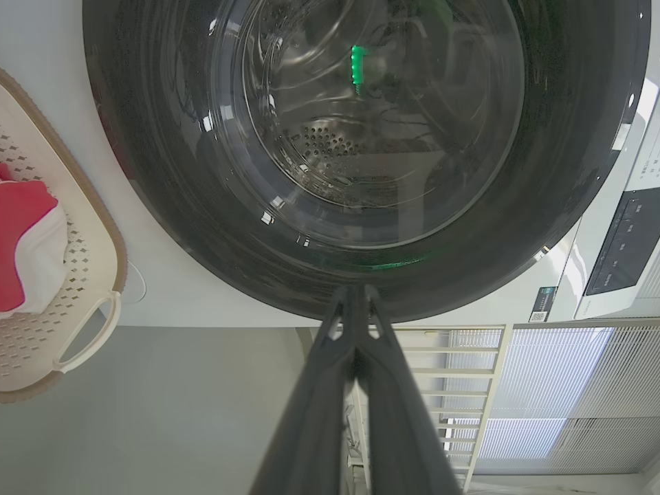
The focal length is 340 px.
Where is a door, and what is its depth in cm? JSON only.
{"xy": [176, 226], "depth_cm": 37.2}
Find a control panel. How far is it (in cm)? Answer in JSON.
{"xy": [629, 240], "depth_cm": 39.8}
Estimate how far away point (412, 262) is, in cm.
40.0
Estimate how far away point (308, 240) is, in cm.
40.5
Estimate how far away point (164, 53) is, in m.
0.288
